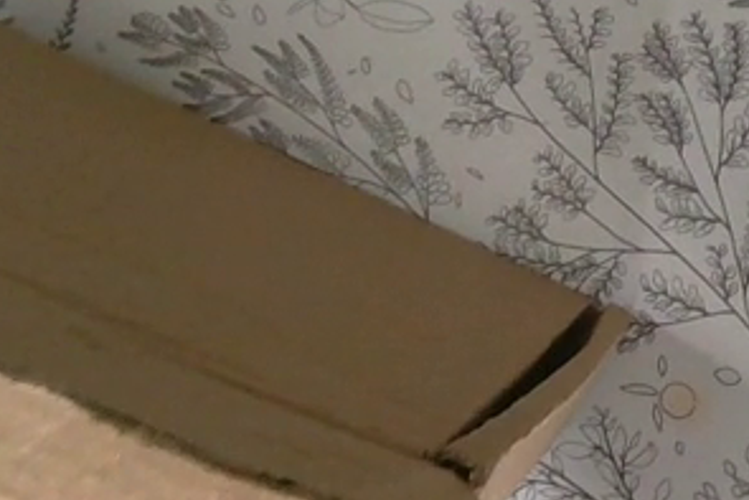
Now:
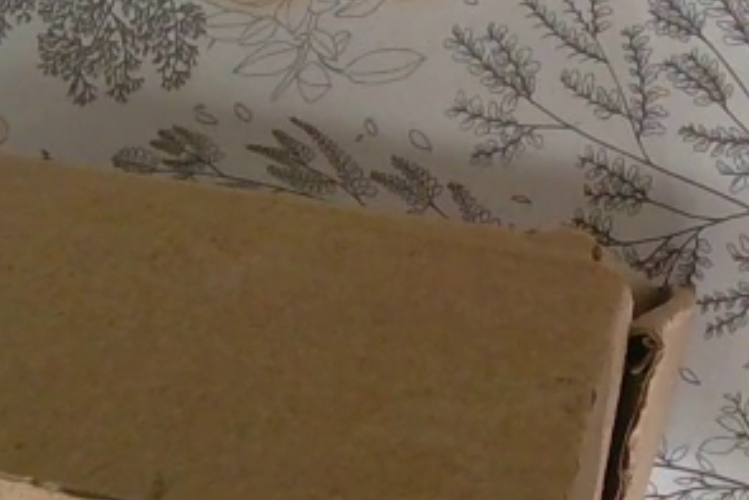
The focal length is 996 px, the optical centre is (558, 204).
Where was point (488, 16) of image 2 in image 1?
[501, 2]
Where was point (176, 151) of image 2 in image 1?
[189, 29]
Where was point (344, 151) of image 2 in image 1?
[335, 78]
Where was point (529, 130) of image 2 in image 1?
[502, 115]
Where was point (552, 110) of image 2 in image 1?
[528, 103]
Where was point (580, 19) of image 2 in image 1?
[579, 31]
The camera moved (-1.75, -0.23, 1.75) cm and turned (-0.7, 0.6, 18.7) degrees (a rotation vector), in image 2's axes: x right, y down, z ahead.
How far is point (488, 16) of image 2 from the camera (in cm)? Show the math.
In image 1: (501, 2)
Lens distortion: small
Corrected for the turn = (501, 2) rotated by (0.7, -0.6, -18.7) degrees = (427, 20)
Shift in x = 427 - 488 = -61 px
Pixels from centre = 427 - 558 = -131 px
Depth = (focal length × move right - pixels from centre × move ahead) / shift = (996 × (-1.75) - (-131) × 1.75) / (-61) = (-1743 - (-229.25)) / (-61) = -1513.75 / (-61) = 24.8 cm
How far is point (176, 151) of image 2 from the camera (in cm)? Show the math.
In image 1: (189, 29)
Lens distortion: small
Corrected for the turn = (189, 29) rotated by (0.7, -0.6, -18.7) degrees = (138, 146)
Shift in x = 138 - 176 = -38 px
Pixels from centre = 138 - 558 = -420 px
Depth = (focal length × move right - pixels from centre × move ahead) / shift = (996 × (-1.75) - (-420) × 1.75) / (-38) = (-1743 - (-735)) / (-38) = -1008 / (-38) = 26.5 cm
